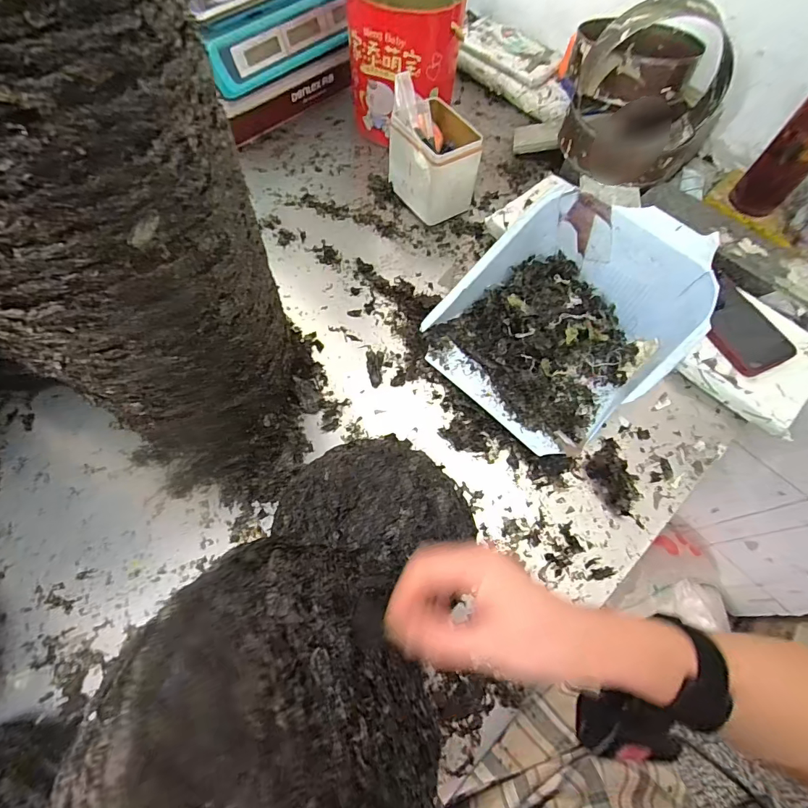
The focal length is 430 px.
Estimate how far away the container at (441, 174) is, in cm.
62.4
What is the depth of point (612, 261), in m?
0.42
